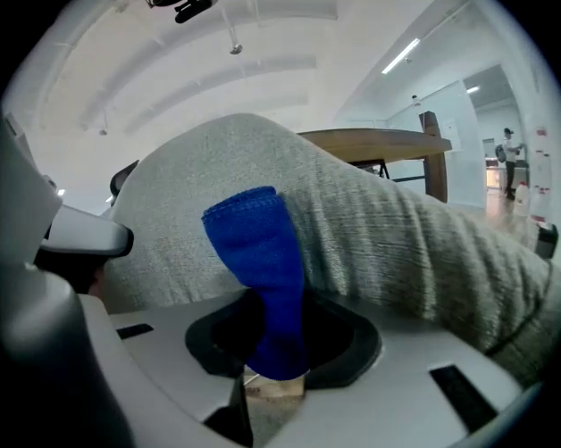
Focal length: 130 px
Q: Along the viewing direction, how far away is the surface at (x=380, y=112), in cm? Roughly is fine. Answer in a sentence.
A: Seen from the camera, the surface at (x=380, y=112) lies at a depth of 246 centimeters.
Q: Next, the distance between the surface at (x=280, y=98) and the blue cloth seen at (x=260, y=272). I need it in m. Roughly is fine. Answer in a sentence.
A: Taking depth into account, the surface at (x=280, y=98) and the blue cloth seen at (x=260, y=272) are 4.71 meters apart.
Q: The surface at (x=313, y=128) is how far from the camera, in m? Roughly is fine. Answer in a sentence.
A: The distance between the lens and the surface at (x=313, y=128) is 3.80 meters.
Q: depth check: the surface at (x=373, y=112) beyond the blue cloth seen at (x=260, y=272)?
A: Yes
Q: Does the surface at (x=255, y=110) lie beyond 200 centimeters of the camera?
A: Yes
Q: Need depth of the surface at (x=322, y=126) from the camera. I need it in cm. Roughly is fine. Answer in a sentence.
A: The surface at (x=322, y=126) has a depth from the camera of 317 centimeters.
